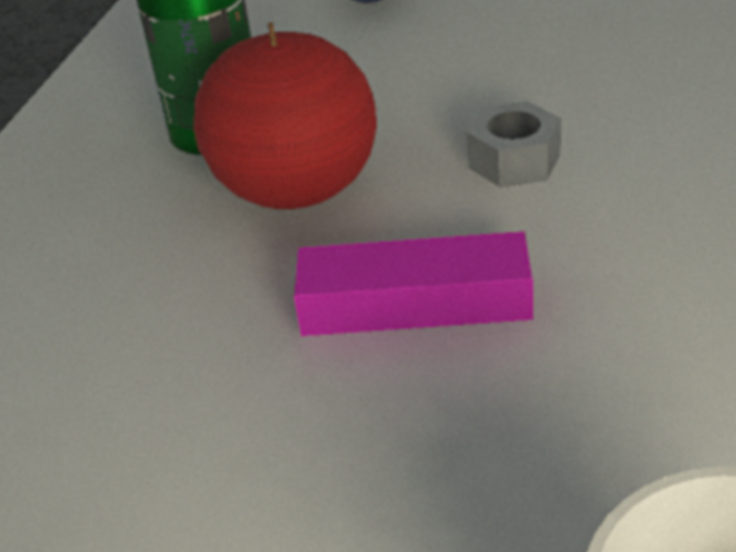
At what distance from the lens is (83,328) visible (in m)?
0.487

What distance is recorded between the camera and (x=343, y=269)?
466 millimetres

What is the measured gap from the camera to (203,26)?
54.0cm

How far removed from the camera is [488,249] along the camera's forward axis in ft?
1.532

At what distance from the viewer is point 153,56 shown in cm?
55.9
